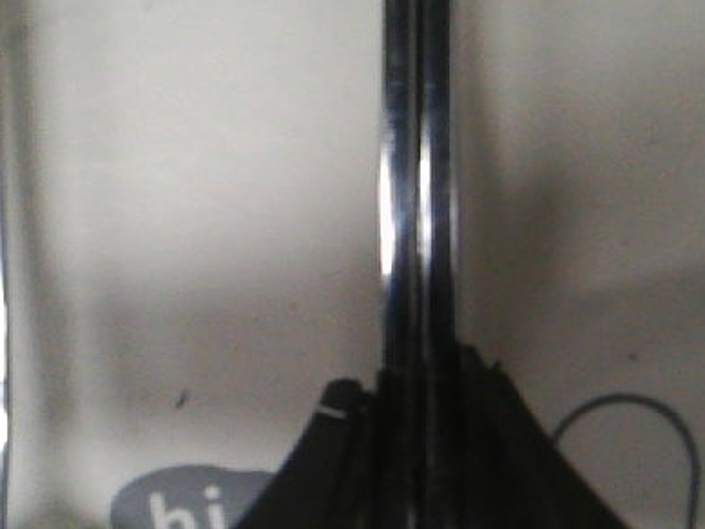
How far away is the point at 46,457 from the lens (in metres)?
0.14

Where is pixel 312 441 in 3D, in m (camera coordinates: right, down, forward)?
(-0.004, 0.019, 0.097)

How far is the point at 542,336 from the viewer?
0.13 metres

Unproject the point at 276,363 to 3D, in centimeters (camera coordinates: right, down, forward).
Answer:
(-1.1, 1.5, 13.6)

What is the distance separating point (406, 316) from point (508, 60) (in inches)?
1.52

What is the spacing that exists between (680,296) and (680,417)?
0.02m

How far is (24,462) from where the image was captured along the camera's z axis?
0.14m

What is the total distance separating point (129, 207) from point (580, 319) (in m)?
0.07

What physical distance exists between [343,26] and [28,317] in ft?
0.21

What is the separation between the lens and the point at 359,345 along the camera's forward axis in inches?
5.29

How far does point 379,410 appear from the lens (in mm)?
123

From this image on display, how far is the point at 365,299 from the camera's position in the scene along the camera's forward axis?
13.2 centimetres

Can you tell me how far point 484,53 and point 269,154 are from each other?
34 millimetres

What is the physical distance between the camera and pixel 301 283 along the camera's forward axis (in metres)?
0.13

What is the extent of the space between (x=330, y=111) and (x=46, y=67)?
0.04 m

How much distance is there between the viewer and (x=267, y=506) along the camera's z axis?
86mm

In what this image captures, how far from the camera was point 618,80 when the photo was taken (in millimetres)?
122

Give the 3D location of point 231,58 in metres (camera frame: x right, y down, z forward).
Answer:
(-0.017, -0.029, 0.125)
